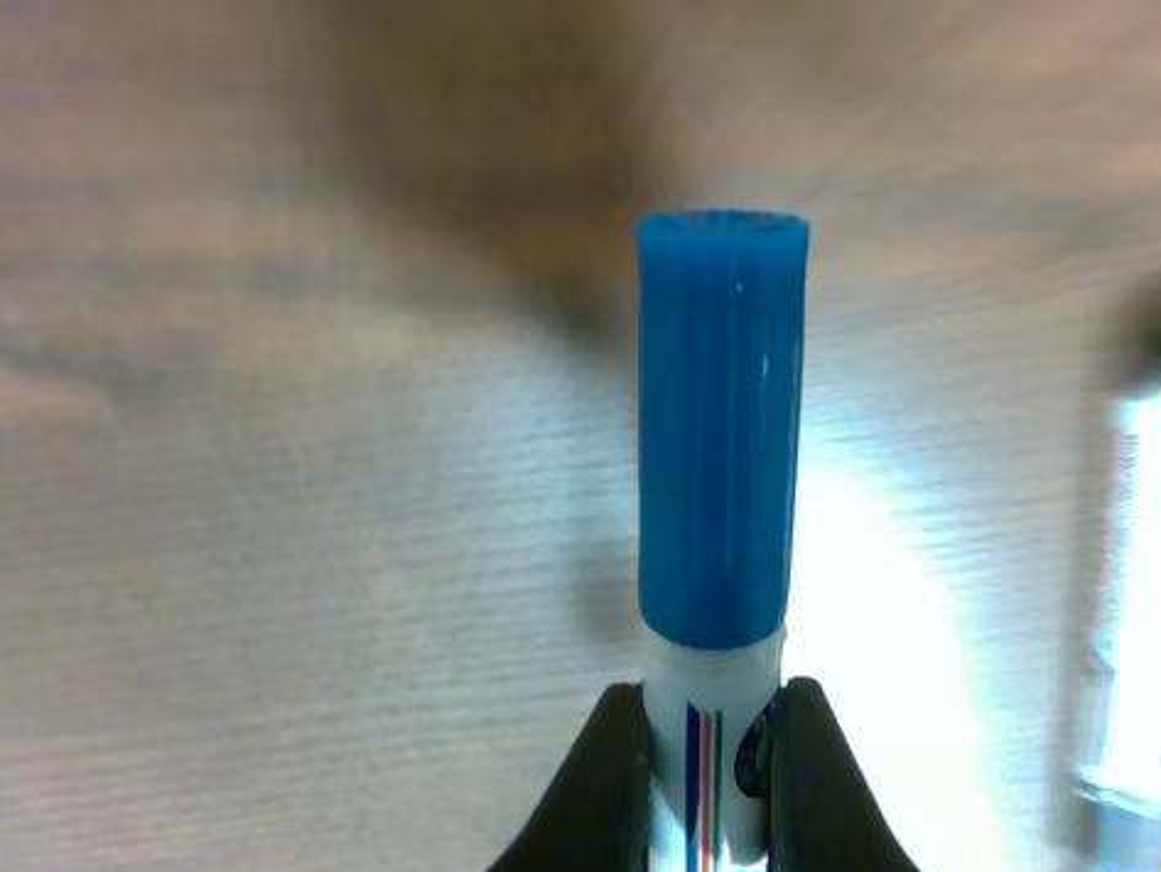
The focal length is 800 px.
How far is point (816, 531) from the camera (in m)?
0.150
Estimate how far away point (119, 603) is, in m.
0.145
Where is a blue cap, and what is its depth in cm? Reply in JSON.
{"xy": [722, 256], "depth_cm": 6.5}
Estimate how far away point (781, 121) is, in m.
0.120
